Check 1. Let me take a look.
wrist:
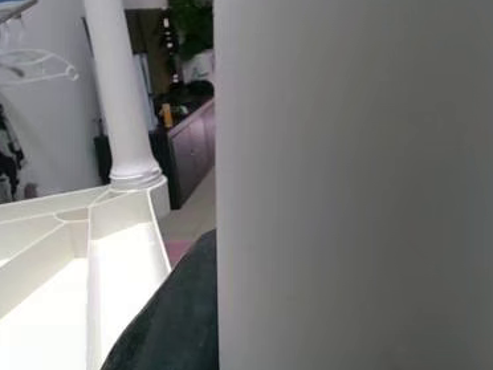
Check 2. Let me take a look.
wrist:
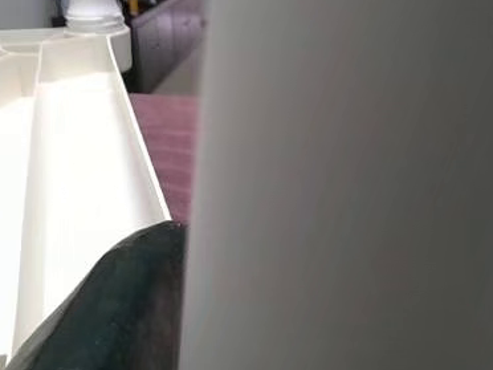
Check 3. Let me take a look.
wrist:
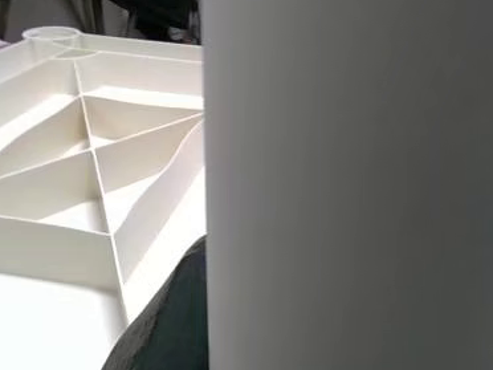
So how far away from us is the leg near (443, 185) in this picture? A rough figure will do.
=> 44 mm
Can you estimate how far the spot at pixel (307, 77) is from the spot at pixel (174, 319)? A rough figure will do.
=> 34 mm
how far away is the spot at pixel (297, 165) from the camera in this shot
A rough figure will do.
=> 48 mm
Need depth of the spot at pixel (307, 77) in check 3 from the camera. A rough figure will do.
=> 46 mm
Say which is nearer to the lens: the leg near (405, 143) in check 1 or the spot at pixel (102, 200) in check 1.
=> the leg near (405, 143) in check 1
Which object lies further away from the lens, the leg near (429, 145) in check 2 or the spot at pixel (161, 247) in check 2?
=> the spot at pixel (161, 247) in check 2
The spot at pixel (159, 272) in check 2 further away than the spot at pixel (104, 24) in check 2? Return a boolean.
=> false
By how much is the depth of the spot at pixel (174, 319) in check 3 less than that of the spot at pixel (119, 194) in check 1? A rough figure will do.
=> 452 mm
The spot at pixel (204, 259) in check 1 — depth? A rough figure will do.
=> 68 mm
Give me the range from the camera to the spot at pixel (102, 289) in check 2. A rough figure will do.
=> 67 mm
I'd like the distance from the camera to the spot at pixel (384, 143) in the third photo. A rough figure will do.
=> 45 mm
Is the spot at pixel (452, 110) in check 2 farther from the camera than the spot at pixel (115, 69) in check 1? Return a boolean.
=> false
